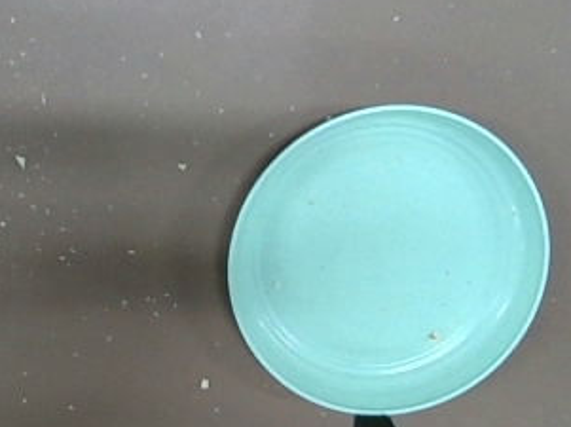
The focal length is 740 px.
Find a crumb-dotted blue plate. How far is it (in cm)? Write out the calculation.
Location: (391, 243)
Opposite edges: (274, 375), (503, 145)
Apparent size = sqrt((503 - 274)**2 + (375 - 145)**2) = 325 px
Physical size ~ 20.2 cm
Depth = focal length * physical size / apparent size = 740 * 20.2 / 325 = 46.0 cm
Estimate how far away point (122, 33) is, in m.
0.44
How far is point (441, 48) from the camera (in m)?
0.45
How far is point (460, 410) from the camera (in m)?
0.50
